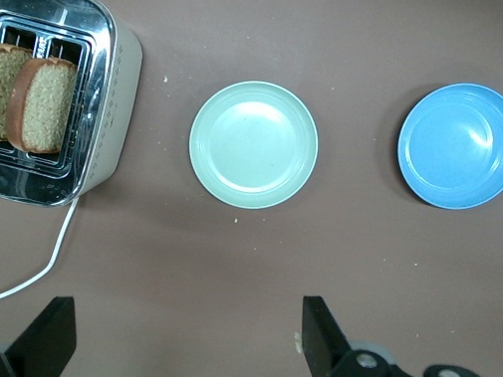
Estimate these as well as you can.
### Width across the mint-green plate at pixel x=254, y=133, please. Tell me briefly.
Approximately 198 mm.

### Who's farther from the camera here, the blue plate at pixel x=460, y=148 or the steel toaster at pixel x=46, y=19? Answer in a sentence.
The blue plate is deeper.

